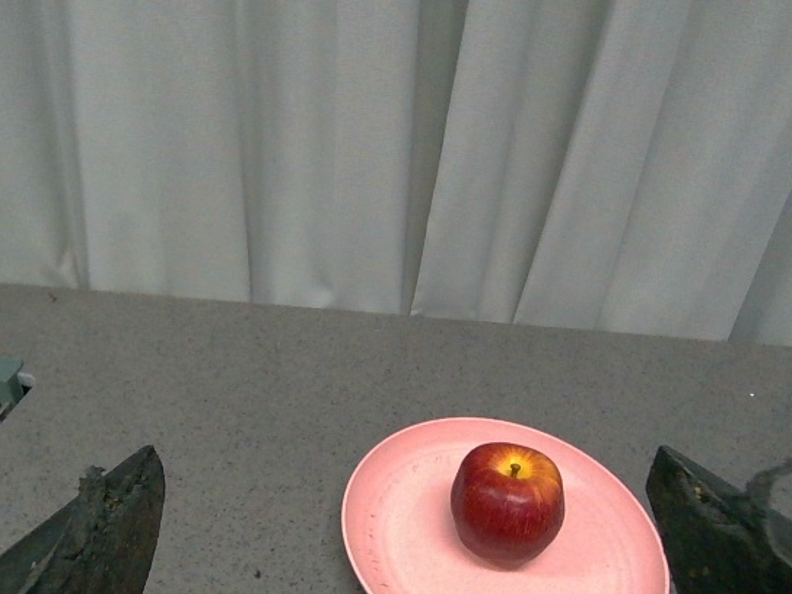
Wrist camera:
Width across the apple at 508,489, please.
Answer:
2.9in.
